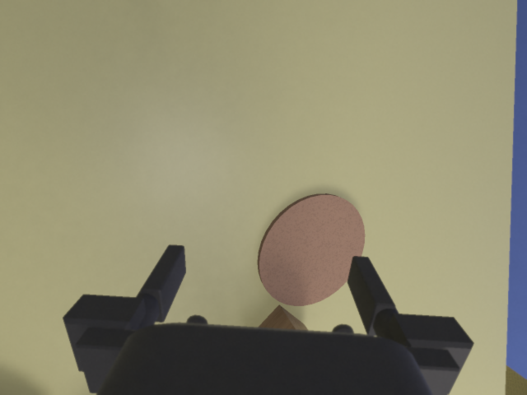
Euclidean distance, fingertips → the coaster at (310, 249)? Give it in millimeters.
roughly 106 millimeters
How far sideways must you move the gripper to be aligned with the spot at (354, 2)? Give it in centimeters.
5.3 centimeters right
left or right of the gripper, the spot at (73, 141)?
left
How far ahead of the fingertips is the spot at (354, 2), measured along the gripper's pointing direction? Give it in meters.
roughly 0.115 meters
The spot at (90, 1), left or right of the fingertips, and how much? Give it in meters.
0.083 meters left
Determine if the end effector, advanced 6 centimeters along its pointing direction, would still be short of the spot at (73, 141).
no
